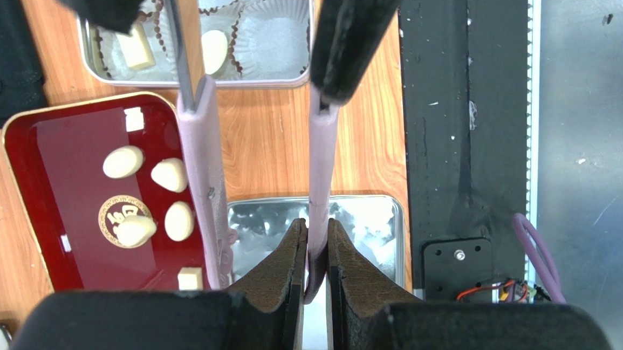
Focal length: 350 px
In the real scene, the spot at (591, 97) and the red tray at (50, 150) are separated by 52.4 cm, point to point.
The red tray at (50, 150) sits 34.4 cm from the camera.
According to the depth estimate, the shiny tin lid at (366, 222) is 35.3 cm from the camera.
